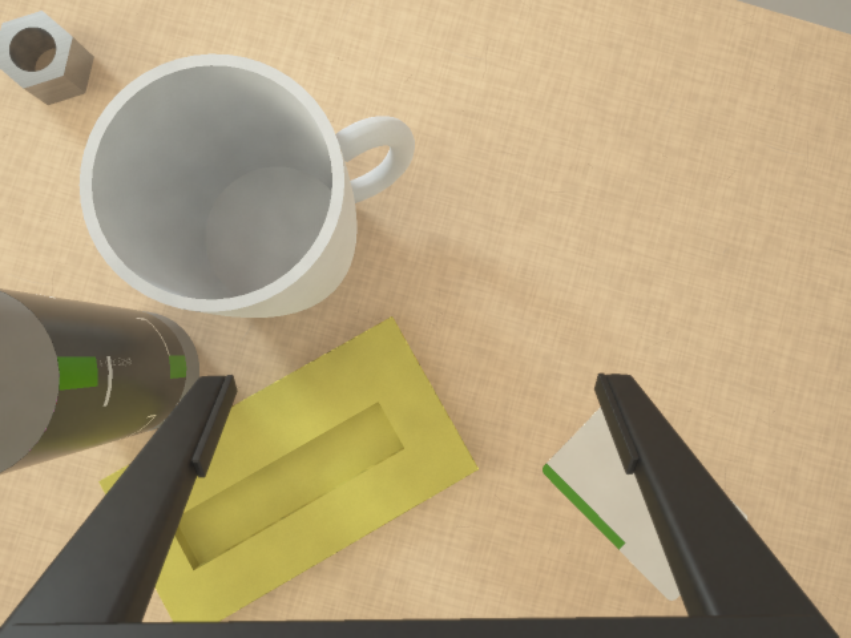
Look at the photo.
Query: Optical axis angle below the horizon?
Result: 86°
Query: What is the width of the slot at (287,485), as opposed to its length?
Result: 2.4 centimeters
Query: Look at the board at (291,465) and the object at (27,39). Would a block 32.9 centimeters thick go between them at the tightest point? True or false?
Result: False
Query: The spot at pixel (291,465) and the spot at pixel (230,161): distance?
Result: 13.9 centimeters
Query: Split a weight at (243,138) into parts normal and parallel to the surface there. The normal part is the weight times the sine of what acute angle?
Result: 4°
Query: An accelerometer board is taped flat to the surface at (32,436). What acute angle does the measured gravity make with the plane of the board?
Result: 0°
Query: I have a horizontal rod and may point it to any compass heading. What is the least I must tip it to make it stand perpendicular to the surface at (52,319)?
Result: 0°
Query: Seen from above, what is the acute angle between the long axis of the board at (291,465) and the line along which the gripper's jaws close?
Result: 29°
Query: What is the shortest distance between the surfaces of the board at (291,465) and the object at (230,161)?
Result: 2.2 centimeters
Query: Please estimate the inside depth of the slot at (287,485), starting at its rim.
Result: 0.7 centimeters
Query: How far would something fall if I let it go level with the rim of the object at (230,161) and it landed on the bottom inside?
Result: 8.1 centimeters
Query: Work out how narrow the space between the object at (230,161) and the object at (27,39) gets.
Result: 7.9 centimeters
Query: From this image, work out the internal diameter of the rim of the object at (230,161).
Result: 7.5 centimeters
